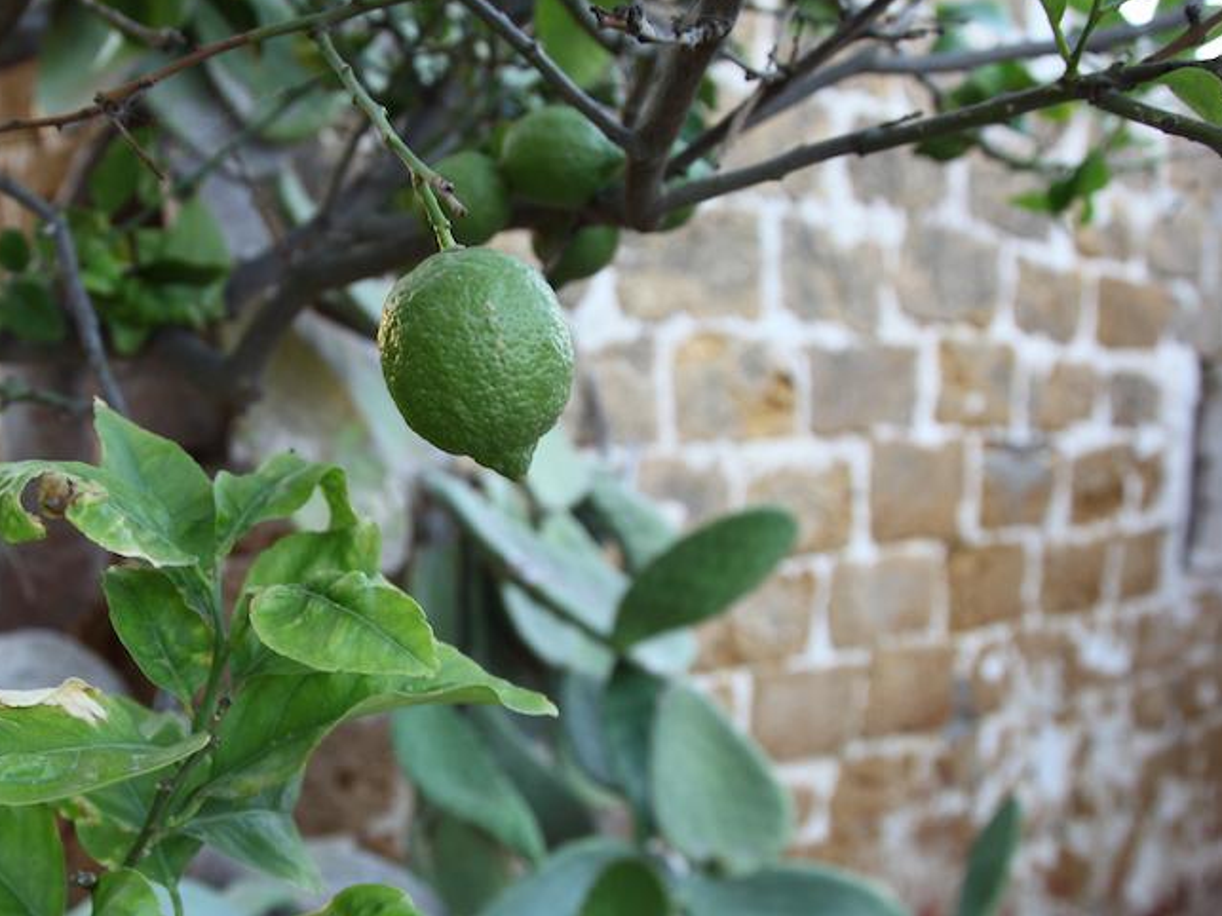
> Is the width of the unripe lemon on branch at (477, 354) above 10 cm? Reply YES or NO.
NO.
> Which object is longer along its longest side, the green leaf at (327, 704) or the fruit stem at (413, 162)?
The green leaf.
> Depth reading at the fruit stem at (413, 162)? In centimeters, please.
Around 50.8 cm.
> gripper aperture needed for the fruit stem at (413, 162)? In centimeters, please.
Around 0.5 cm.
